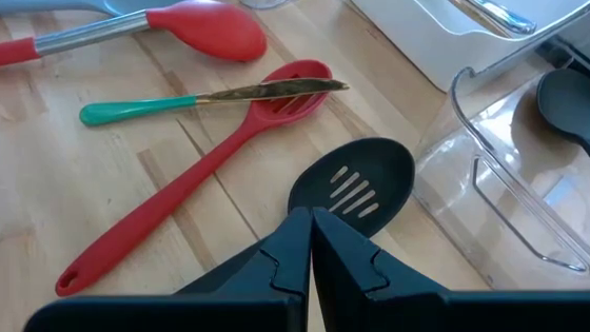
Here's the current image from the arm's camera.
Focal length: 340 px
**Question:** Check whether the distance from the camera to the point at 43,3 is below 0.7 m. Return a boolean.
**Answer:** True

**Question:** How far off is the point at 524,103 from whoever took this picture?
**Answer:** 0.342 m

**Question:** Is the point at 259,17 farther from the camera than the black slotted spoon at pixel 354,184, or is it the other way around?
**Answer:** The point at 259,17

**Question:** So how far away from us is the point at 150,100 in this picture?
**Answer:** 0.290 m

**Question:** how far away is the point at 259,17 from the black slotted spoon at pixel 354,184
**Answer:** 0.210 m

